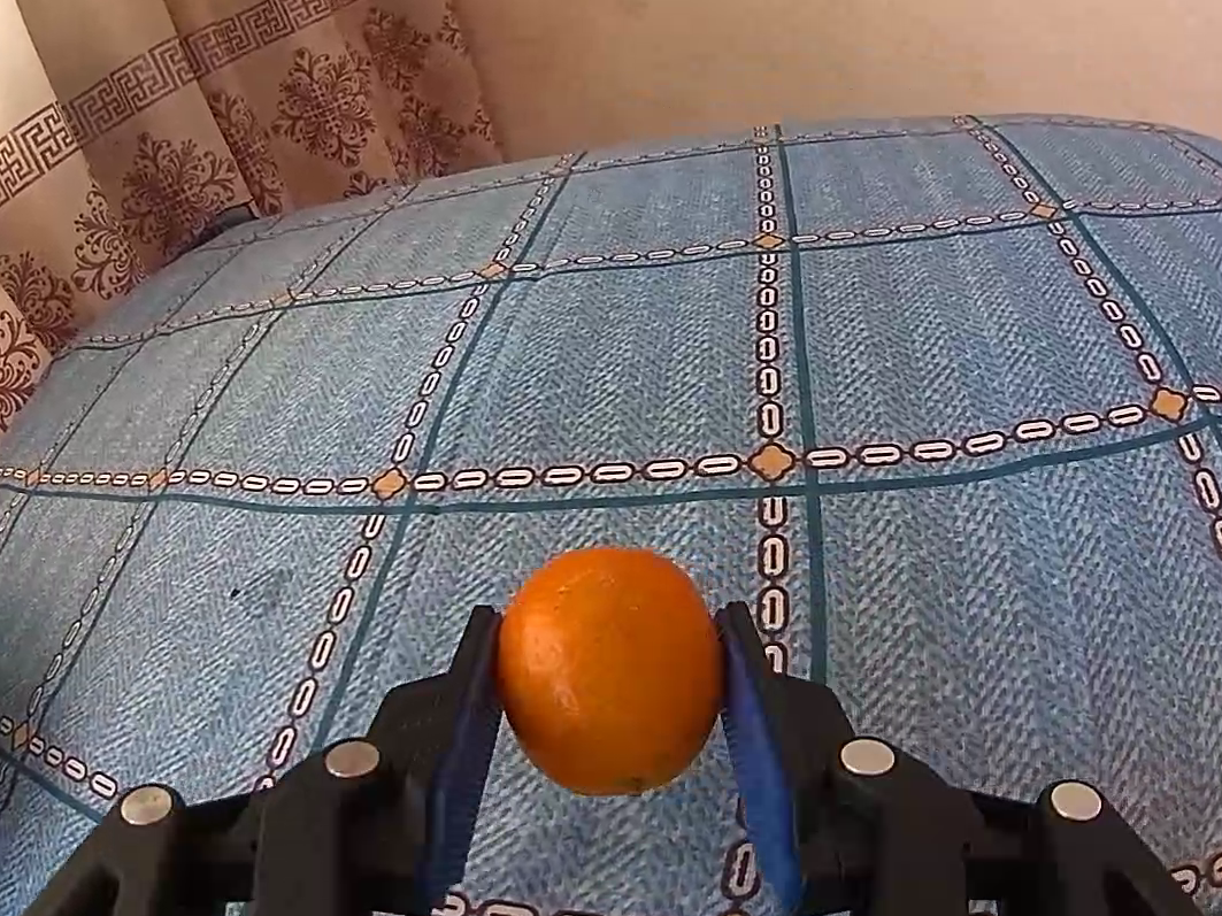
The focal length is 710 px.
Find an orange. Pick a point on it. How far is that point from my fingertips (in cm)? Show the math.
Where the fingertips would meet: at (615, 639), depth ~ 12.9 cm
Orange: at (606, 652), depth ~ 10.0 cm
Ahead = object depth - fingertip depth = 10.0 - 12.9 = -2.9 cm
Right of the fingertips ~ -0.1 cm
Down from the fingertips ~ -0.6 cm
Total distance = sqrt(ahead**2 + right**2 + down**2) = sqrt((-2.9)**2 + (-0.1)**2 + (-0.6)**2) = 3.0 cm
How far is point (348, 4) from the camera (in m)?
0.79
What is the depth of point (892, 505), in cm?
18.0
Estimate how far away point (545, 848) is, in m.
0.14
